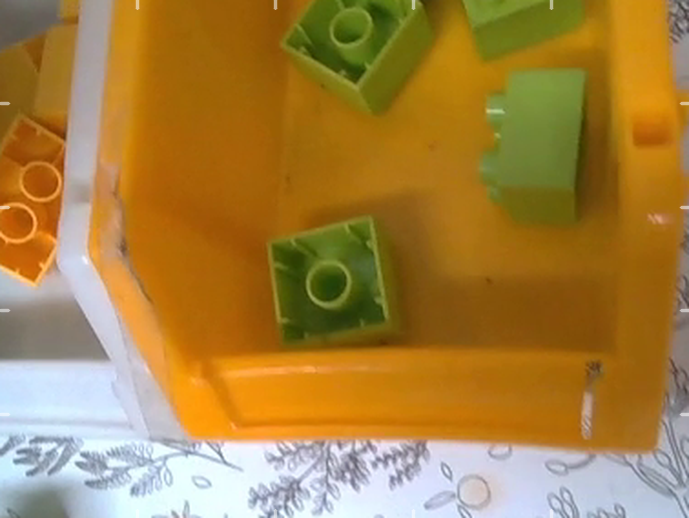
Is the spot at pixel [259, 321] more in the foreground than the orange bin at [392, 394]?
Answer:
no
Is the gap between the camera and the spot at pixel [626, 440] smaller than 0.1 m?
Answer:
no
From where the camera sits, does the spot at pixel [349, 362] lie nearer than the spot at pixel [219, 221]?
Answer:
yes
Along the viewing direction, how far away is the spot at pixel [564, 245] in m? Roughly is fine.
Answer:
0.20
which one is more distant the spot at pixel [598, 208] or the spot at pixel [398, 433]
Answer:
spot at pixel [598, 208]
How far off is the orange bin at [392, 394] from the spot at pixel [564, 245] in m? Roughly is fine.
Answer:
0.07
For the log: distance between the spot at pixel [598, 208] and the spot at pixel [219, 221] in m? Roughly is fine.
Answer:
0.11
